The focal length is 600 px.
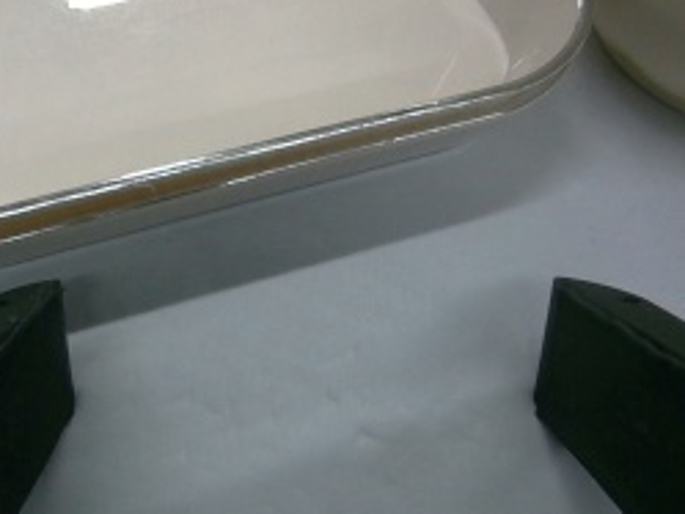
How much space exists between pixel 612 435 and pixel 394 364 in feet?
0.14

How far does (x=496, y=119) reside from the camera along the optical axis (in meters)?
0.11

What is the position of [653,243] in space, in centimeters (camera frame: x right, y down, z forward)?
(6.8, -0.3, 14.3)

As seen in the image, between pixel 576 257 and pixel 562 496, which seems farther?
pixel 576 257

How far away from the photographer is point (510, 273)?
134 mm

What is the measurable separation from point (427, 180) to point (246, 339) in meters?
0.06

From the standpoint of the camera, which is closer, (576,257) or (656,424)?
(656,424)

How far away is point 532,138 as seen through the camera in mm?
152

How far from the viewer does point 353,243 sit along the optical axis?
131mm

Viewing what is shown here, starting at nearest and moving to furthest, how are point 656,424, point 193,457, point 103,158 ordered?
point 656,424, point 193,457, point 103,158

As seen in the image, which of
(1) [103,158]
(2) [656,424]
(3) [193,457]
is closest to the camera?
(2) [656,424]

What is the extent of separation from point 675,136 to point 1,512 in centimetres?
16.5

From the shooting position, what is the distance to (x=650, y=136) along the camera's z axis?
0.16 m

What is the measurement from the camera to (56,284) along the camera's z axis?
84 millimetres

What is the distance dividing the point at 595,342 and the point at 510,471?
0.04 metres

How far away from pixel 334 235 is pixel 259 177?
0.03m

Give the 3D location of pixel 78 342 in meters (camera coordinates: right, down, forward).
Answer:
(-0.052, 0.017, 0.112)

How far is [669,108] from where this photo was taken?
6.40 inches

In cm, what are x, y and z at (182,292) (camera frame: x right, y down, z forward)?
(-3.3, 0.7, 12.0)

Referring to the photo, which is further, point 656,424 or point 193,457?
point 193,457

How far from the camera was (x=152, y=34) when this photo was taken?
142 mm

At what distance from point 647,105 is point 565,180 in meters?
0.04

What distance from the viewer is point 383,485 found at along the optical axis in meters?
0.11
